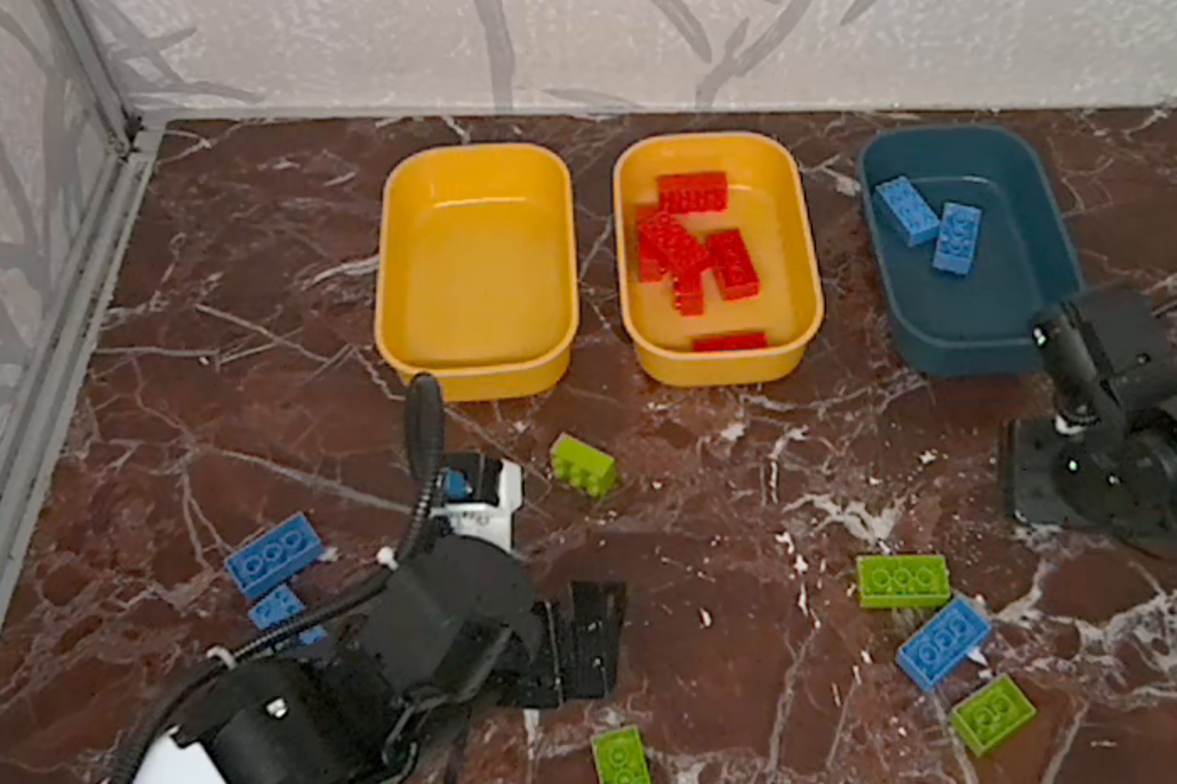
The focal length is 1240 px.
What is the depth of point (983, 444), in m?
1.004
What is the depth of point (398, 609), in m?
0.592
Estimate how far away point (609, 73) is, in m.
1.234
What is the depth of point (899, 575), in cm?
91.0
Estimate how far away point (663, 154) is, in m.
1.128
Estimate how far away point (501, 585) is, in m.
0.616
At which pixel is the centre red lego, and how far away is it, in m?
(656, 231), 1.074 m
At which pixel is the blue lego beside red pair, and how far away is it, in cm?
(918, 221), 112.5 cm
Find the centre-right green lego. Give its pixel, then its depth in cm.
(884, 580), 91.1 cm
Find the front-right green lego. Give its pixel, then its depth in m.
(992, 714), 0.850 m
